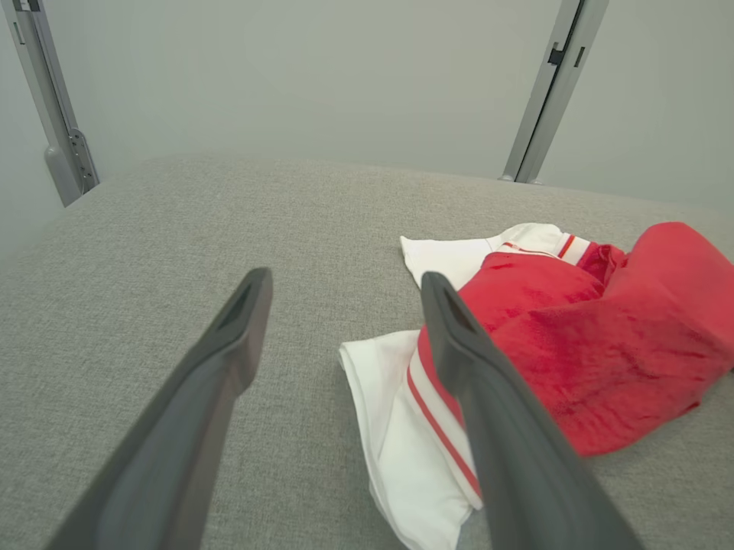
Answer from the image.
the garment at x=594, y=352 observed depth ... 177 millimeters.
lens-to-point x=599, y=412 distance ... 177 millimeters.
depth at point x=722, y=120 ... 756 millimeters.
point x=394, y=481 camera distance ... 175 millimeters.
Euclidean point x=697, y=104–the garment at x=594, y=352 ... 862 millimeters.
deeper object, point x=697, y=104 vs point x=295, y=291 ... Point x=697, y=104.
